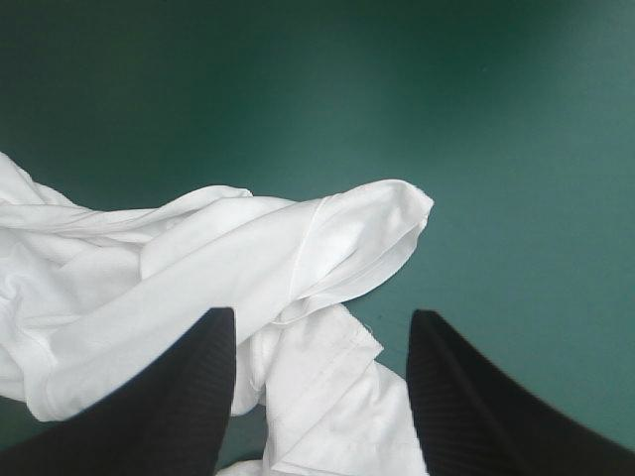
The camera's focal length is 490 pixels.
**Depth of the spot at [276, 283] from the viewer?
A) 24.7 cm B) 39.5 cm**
B)

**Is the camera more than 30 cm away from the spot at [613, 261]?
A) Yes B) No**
A)

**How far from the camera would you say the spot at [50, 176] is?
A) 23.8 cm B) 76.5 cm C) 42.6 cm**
C)

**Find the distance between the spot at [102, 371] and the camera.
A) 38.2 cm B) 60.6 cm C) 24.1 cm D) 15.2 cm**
A)

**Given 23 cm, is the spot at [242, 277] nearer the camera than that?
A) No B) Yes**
A)

